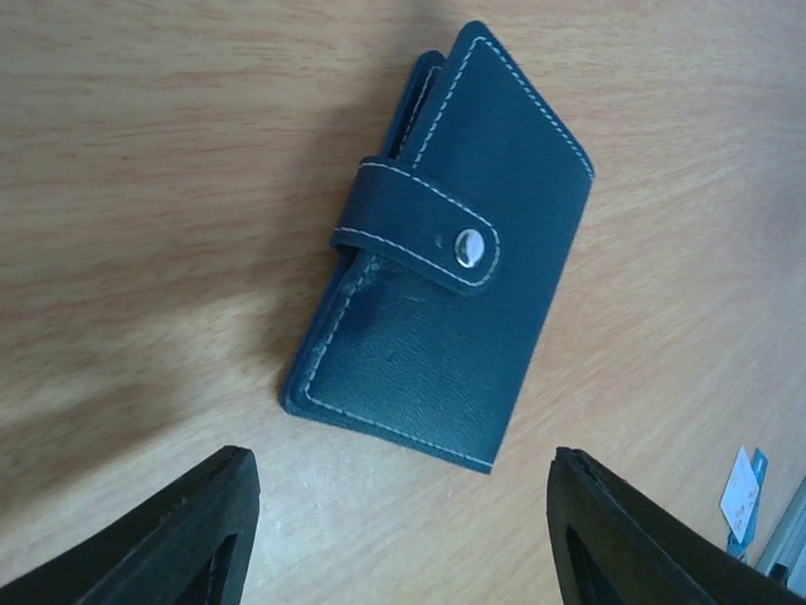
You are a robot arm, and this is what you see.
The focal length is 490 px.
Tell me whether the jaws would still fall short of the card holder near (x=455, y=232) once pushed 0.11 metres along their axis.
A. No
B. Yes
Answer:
A
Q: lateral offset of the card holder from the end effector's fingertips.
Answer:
0.012 metres to the right
